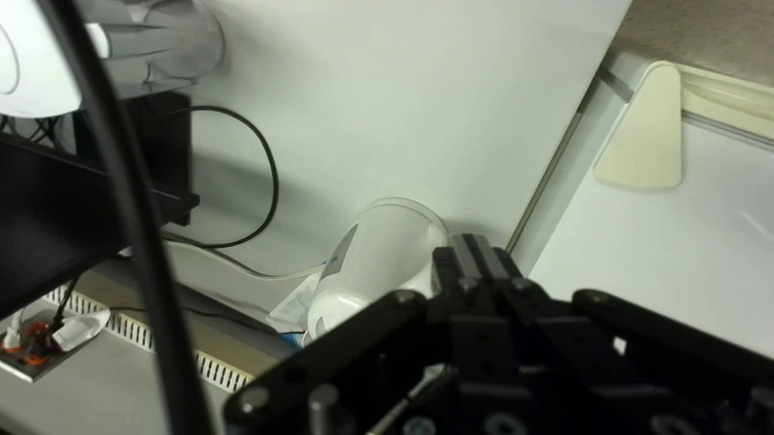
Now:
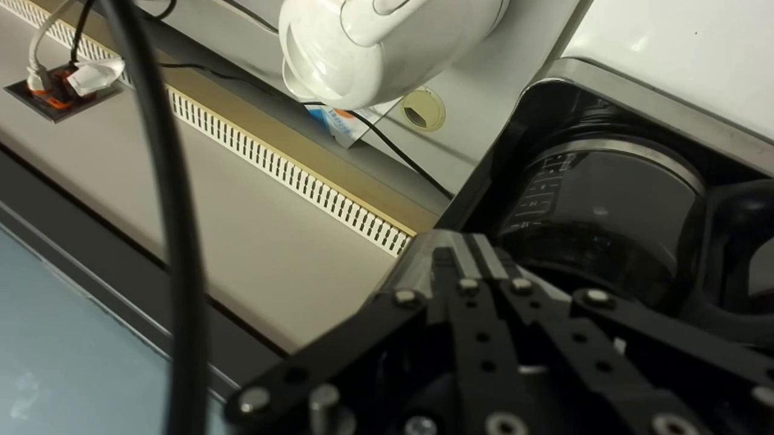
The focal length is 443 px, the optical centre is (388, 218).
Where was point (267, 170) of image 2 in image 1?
hidden
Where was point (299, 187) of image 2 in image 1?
hidden
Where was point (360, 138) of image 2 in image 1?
hidden
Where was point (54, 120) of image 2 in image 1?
[31, 378]
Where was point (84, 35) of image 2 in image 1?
[75, 292]
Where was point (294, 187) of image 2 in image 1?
hidden
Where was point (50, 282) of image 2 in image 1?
out of view
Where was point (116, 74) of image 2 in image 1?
[101, 323]
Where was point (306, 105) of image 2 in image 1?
[284, 334]
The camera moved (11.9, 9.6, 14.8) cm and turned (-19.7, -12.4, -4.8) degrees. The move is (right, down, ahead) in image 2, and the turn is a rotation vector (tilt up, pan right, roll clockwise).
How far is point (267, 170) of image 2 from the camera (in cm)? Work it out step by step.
Same point in image 1: hidden, so can't triangulate
Depth ≈ 66.7 cm
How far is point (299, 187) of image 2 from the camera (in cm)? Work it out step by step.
Same point in image 1: hidden, so can't triangulate
Depth ≈ 65.1 cm
